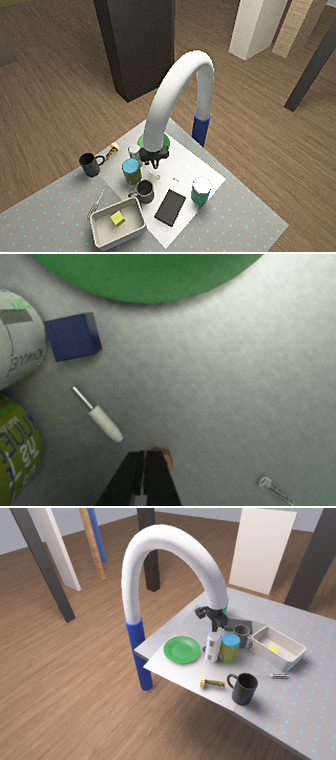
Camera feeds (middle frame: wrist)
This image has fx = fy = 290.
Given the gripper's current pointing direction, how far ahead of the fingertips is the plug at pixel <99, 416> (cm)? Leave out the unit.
3.3

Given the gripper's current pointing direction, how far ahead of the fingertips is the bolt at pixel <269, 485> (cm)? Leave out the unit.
3.6

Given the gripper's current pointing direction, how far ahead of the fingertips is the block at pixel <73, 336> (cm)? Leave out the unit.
1.7

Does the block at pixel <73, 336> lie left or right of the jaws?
left

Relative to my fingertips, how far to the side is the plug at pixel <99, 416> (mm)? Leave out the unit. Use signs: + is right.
-30

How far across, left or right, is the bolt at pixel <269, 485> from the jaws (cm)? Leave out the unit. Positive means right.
+7.8

